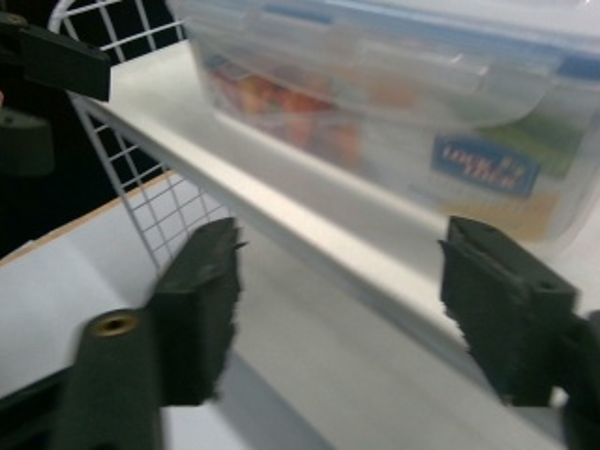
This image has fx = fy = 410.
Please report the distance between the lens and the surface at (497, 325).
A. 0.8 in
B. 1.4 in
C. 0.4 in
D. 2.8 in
D
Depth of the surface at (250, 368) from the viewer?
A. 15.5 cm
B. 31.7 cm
B
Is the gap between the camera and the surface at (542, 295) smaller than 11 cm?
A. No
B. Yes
B
